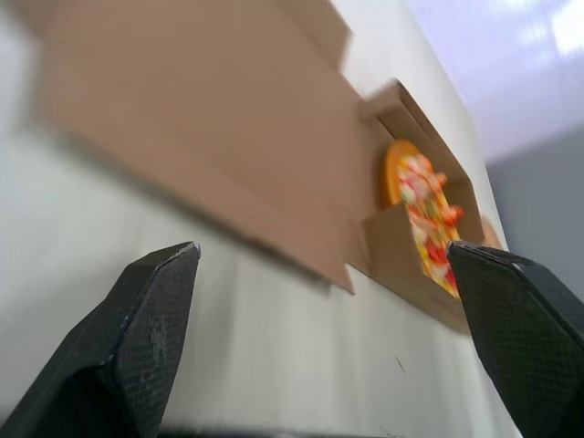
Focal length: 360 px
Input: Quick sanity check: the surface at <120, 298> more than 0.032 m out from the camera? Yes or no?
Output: Yes.
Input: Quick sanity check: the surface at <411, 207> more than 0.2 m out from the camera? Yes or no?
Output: Yes.
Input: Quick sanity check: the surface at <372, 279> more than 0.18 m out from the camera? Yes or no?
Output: Yes.
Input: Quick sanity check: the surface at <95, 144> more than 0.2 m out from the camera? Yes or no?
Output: No.
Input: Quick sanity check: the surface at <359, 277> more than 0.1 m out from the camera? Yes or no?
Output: Yes.
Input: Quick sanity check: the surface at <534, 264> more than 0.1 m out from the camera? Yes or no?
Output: No.
